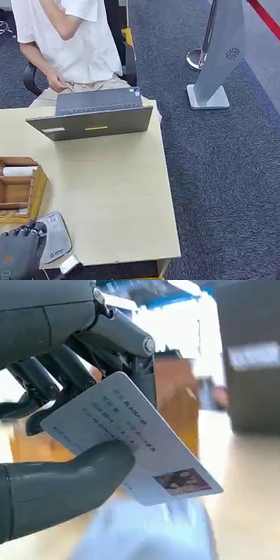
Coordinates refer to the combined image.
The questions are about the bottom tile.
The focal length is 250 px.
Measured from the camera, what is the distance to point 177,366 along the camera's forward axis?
1.033 feet

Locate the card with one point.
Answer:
[131,437]

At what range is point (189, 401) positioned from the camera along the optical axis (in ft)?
1.029

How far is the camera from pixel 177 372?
0.314 meters

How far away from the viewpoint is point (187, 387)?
0.315 meters
